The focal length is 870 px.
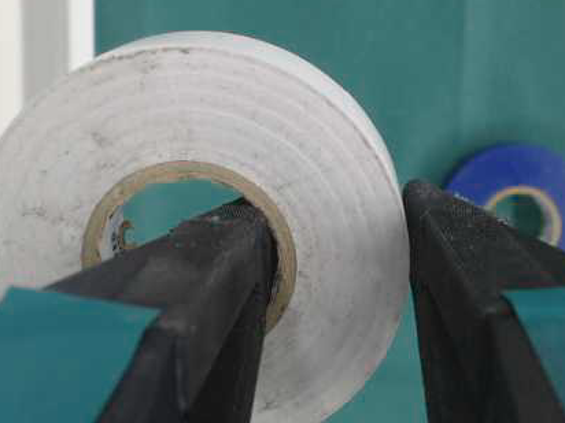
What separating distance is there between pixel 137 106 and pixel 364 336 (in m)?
0.057

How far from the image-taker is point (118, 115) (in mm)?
138

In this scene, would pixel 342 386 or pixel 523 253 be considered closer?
pixel 523 253

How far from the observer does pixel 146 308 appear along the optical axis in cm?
9.6

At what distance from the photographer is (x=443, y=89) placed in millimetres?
402

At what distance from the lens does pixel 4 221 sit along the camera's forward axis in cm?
14.5

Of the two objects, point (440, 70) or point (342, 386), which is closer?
point (342, 386)

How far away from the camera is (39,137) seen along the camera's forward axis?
140 mm

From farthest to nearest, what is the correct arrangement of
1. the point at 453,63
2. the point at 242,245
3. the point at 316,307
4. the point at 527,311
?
the point at 453,63, the point at 316,307, the point at 242,245, the point at 527,311

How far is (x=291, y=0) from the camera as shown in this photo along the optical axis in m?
0.398

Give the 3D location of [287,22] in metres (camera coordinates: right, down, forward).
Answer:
(0.002, -0.087, 0.399)

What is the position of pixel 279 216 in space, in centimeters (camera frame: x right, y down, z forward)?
(-0.1, 0.1, 14.5)

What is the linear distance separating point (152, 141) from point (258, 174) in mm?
18

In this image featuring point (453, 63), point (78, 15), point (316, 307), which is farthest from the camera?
point (453, 63)

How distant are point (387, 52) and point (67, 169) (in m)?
0.280

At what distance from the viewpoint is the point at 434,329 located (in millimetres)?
132

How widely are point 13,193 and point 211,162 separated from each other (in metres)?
0.033

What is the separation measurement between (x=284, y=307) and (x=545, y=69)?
0.942 ft

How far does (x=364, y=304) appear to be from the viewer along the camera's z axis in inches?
6.05

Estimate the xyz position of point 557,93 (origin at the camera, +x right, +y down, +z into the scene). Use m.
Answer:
(0.129, -0.055, 0.401)

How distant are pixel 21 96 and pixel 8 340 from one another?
33.6cm

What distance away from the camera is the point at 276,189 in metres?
0.143

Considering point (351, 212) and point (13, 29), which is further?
point (13, 29)
